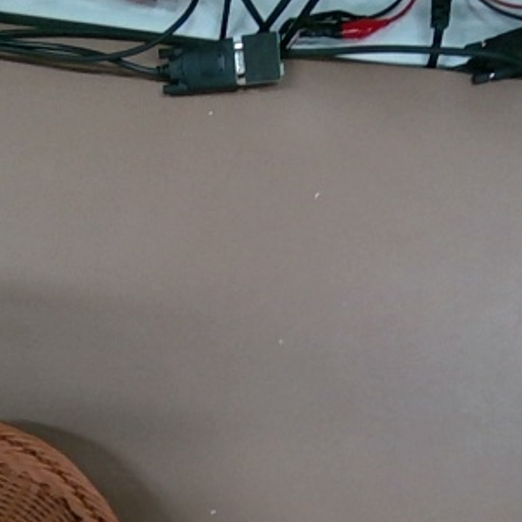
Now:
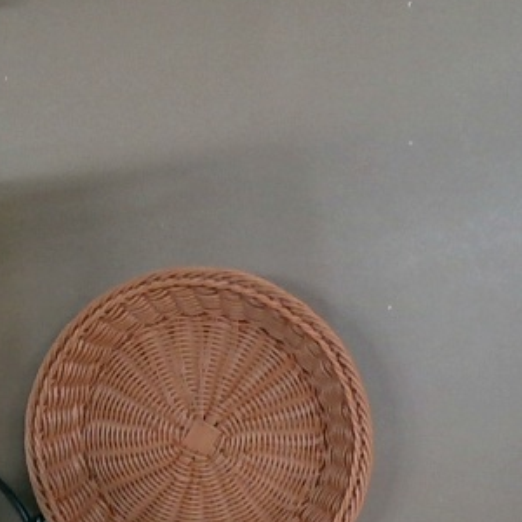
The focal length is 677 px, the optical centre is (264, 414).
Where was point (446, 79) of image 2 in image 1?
[335, 284]
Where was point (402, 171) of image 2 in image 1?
[264, 369]
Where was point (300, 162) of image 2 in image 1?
[156, 328]
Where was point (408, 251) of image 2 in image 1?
[248, 456]
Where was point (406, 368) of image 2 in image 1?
out of view
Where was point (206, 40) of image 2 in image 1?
[89, 171]
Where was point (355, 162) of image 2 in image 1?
[216, 345]
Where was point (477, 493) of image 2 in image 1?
out of view
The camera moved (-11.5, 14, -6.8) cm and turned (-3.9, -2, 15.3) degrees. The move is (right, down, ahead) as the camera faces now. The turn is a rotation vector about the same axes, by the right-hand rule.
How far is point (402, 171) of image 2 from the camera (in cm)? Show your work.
Match in image 1: (264, 369)
Lens distortion: small
Without the rotation = (264, 369) rotated by (3.9, 2, -15.3) degrees = (269, 321)
Disparity in y = 321 - 171 = 150 px
Pixels from centre = 321 - 414 = -93 px
Depth = (focal length × move down - pixels from centre × move ahead) / disparity = (677 × 14 - (-93) × (-6.8)) / 150 = (9478 - 632.4) / 150 = 8845.6 / 150 = 59.0 cm
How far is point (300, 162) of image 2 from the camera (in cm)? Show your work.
Match in image 1: (156, 328)
Lens distortion: small
Without the rotation = (156, 328) rotated by (3.9, 2, -15.3) degrees = (154, 311)
Disparity in y = 311 - 162 = 149 px
Pixels from centre = 311 - 414 = -103 px
Depth = (focal length × move down - pixels from centre × move ahead) / disparity = (677 × 14 - (-103) × (-6.8)) / 149 = (9478 - 700.4) / 149 = 8777.6 / 149 = 58.9 cm
